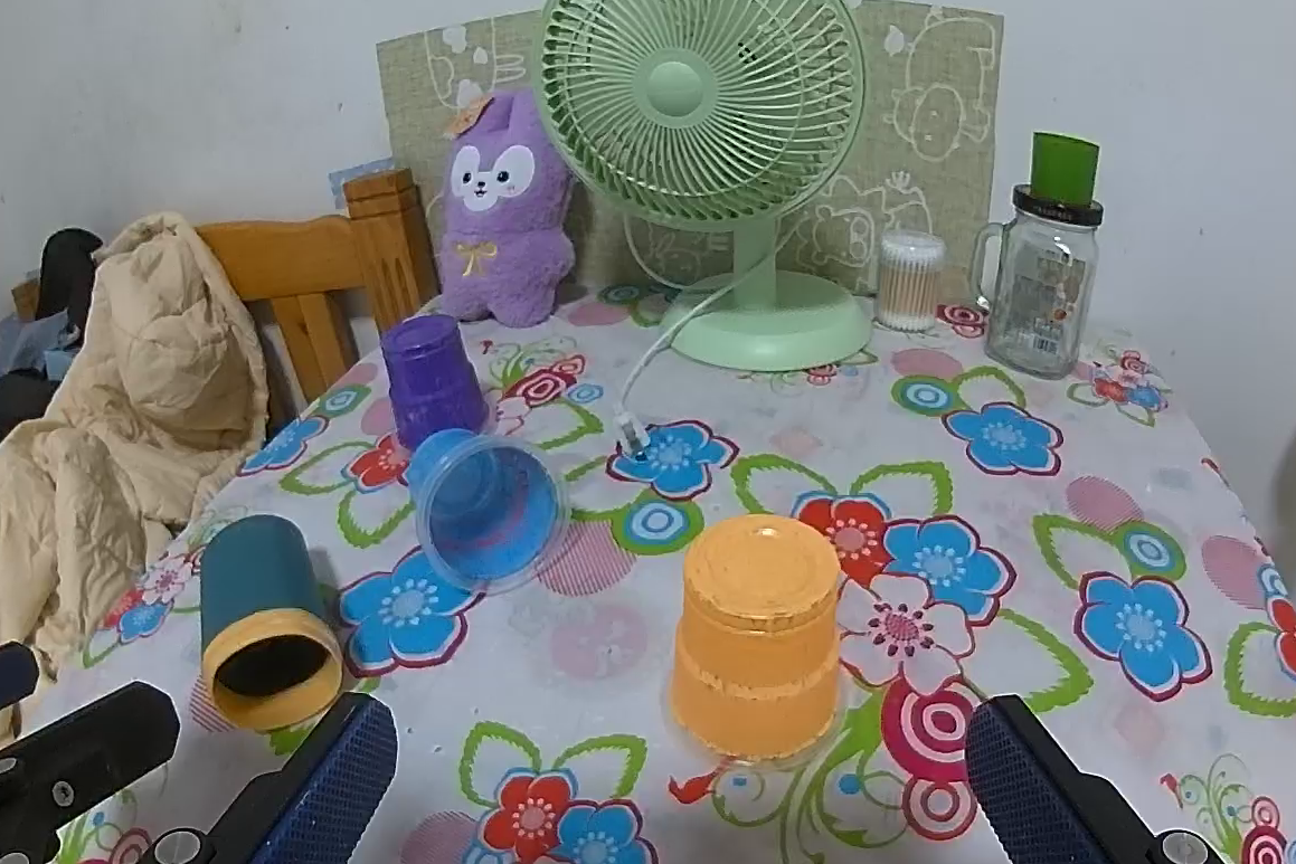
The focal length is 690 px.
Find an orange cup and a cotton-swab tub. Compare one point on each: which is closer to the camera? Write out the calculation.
Orange cup: at (757, 639), depth ≈ 21.7 cm
Cotton-swab tub: at (910, 282), depth ≈ 52.9 cm
Comparison: 21.7 < 52.9
Closer to the camera: orange cup
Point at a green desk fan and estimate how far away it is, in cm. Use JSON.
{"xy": [701, 108], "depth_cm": 35.8}
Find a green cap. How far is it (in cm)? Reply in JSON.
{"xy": [1065, 170], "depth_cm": 39.6}
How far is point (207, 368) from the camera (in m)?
0.636
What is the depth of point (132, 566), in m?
0.459
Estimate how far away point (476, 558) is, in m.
0.343
